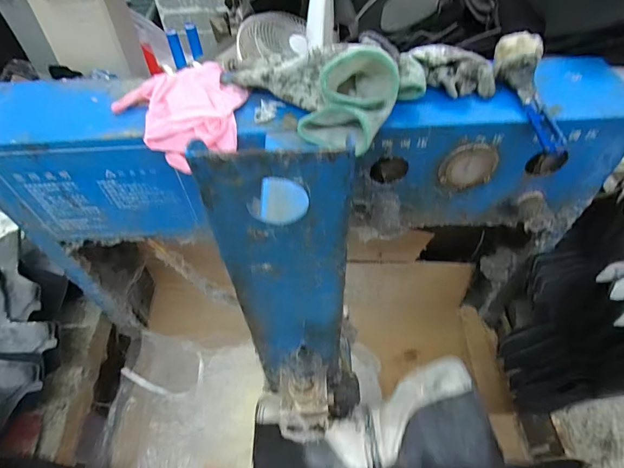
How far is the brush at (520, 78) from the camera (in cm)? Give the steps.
Opposite edges: (521, 31), (551, 155)
True size across the line of sight ≈ 12.0 cm
Apparent size = √((551 − 521)² + (155 − 31)²) = 128 px
Focal length ≈ 380 px
Distance from the camera = focal length × true size ÷ apparent size = 380 × 12.0 ÷ 128 = 35.6 cm
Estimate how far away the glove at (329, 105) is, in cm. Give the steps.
Opposite edges: (220, 79), (400, 79)
True size across the line of sight ≈ 16.8 cm
Apparent size = 400 − 220 = 180 px
Distance from the camera = focal length × true size ÷ apparent size = 380 × 16.8 ÷ 180 = 35.5 cm
